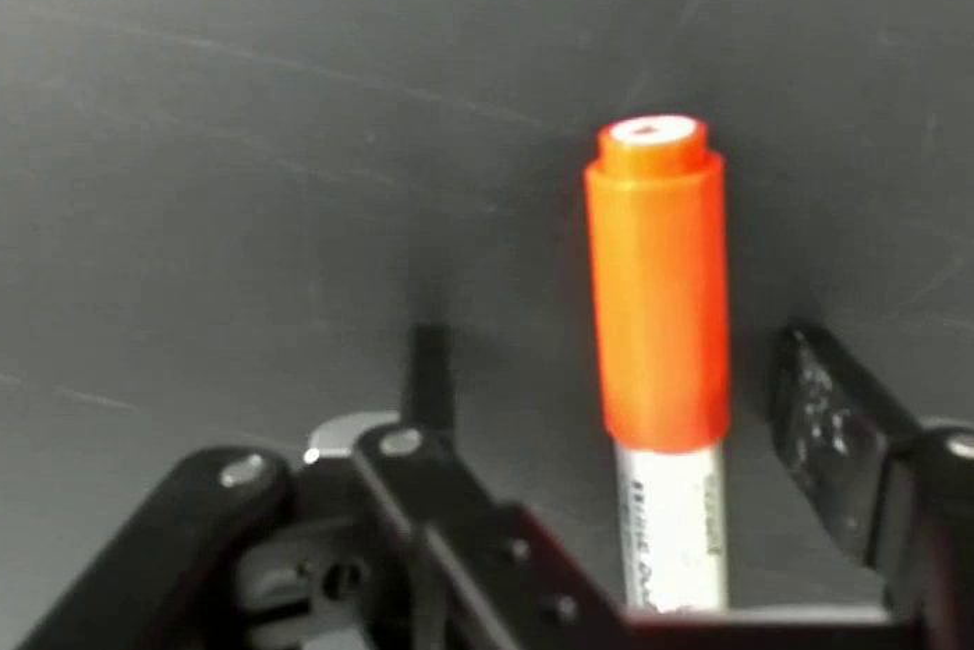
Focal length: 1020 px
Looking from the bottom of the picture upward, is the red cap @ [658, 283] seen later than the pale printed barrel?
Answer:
yes
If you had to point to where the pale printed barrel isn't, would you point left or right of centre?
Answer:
left
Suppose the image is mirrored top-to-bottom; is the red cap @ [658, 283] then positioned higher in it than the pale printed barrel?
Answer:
no
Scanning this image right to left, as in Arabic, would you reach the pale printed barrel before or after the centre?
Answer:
before
